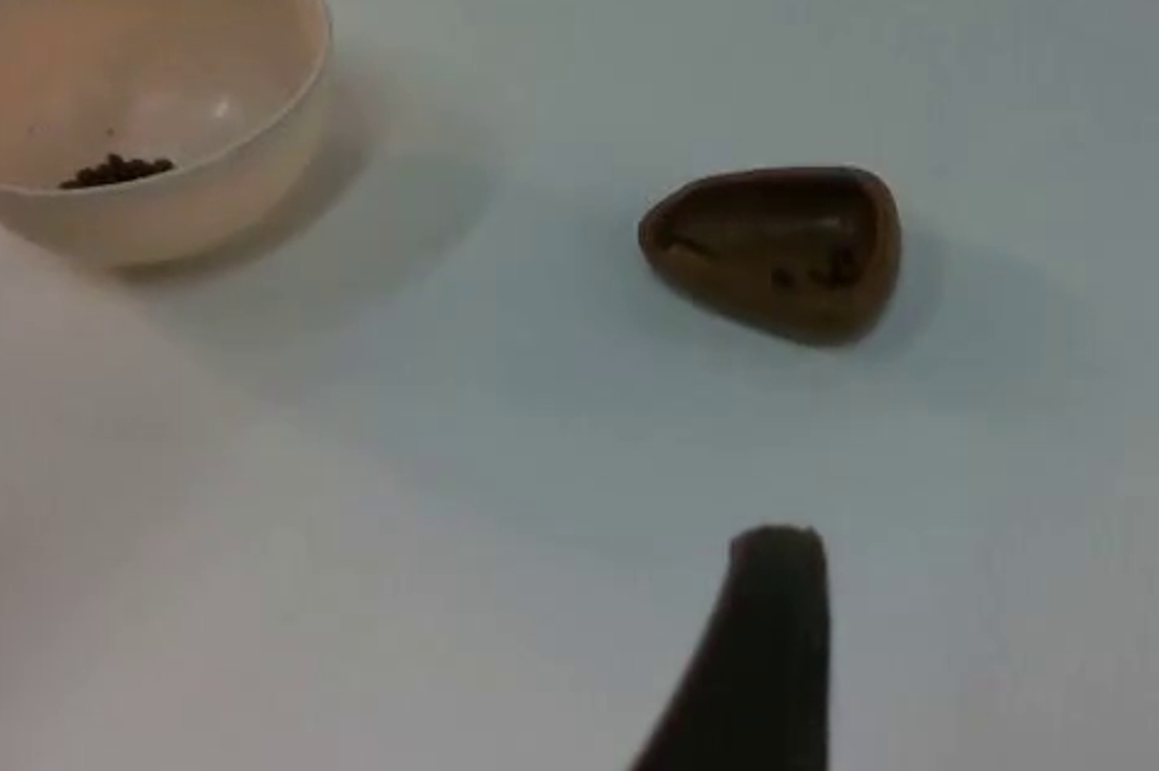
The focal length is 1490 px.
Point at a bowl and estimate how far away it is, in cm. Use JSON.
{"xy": [141, 96], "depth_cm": 61.0}
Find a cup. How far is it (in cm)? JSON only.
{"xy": [774, 246], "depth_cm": 54.9}
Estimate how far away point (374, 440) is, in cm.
50.4
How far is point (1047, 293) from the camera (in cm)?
54.7
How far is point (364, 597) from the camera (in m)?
0.46
